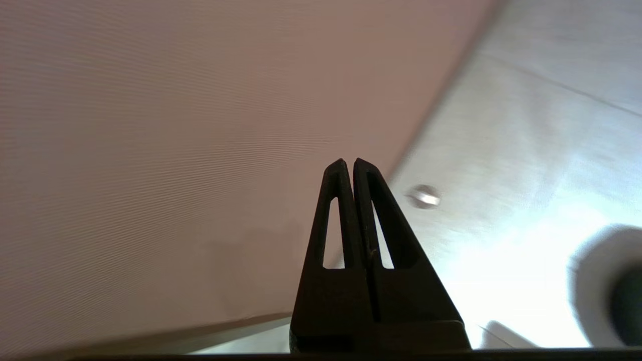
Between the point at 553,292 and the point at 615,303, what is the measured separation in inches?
3.77

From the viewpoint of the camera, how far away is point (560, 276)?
0.667 meters

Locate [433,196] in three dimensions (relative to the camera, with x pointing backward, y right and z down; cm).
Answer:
(-76.7, 27.0, 3.0)

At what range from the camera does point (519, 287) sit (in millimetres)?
671

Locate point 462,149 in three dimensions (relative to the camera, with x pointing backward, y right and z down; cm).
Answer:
(-80.1, 35.3, -8.5)

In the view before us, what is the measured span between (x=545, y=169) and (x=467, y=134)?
0.633ft

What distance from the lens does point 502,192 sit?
0.749 metres

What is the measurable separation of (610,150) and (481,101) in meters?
0.307

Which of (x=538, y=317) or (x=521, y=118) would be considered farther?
(x=521, y=118)

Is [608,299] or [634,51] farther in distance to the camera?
[634,51]

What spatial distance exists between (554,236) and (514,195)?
11.7cm

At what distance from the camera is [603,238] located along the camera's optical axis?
682 mm

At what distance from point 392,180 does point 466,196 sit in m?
0.173

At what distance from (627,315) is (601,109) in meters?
0.491

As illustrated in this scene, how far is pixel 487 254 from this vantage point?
703 millimetres

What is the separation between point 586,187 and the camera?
72.9cm

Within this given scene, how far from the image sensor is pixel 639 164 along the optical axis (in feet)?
2.410

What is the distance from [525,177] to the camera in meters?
0.753

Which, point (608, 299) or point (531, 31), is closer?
point (608, 299)

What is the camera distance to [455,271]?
2.302 feet

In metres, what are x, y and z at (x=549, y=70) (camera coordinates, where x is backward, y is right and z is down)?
(-0.850, 0.608, -0.297)
